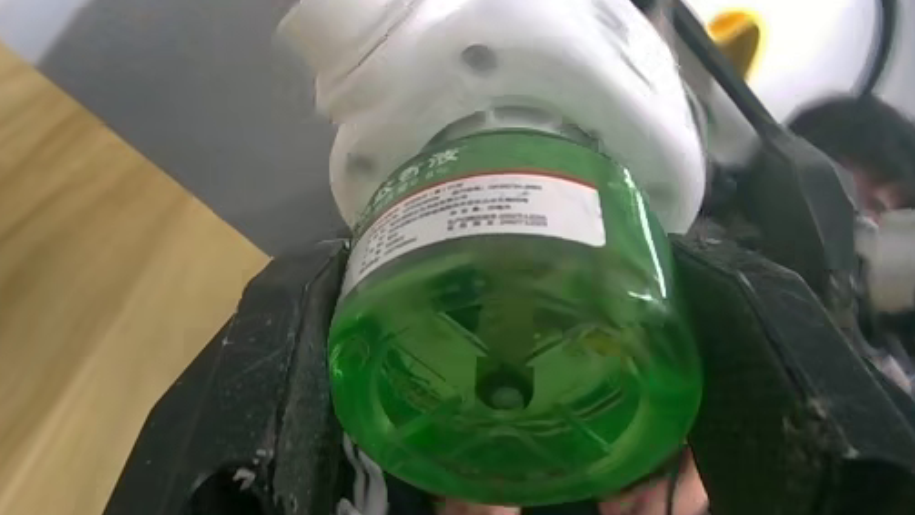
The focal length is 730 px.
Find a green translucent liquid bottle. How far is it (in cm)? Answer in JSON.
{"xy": [512, 355], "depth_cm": 8.0}
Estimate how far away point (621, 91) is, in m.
0.106
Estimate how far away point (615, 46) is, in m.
0.109
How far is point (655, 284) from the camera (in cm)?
7.7
